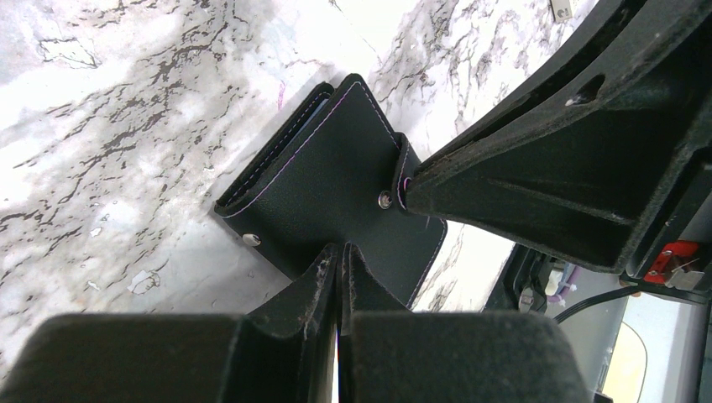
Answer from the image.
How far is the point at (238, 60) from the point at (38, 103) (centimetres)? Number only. 5.9
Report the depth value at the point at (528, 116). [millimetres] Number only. 114
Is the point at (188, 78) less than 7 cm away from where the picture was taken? No
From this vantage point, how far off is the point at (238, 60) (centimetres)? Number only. 12.9
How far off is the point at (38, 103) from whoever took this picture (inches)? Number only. 3.7
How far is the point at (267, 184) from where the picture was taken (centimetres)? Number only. 12.7
